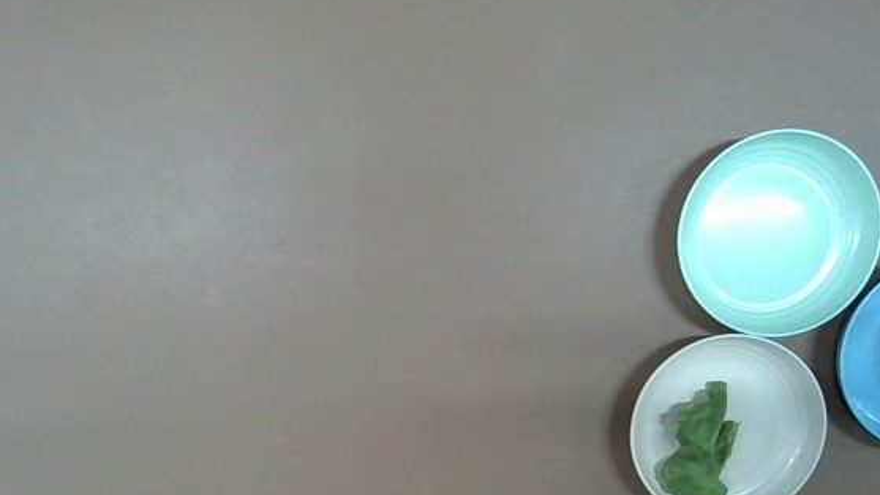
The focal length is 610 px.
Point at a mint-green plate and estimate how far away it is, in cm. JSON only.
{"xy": [782, 214], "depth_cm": 60.1}
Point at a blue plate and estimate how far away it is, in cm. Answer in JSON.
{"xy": [860, 348], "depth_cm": 60.8}
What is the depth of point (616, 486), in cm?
64.6
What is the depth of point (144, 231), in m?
0.61
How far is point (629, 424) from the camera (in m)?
0.64
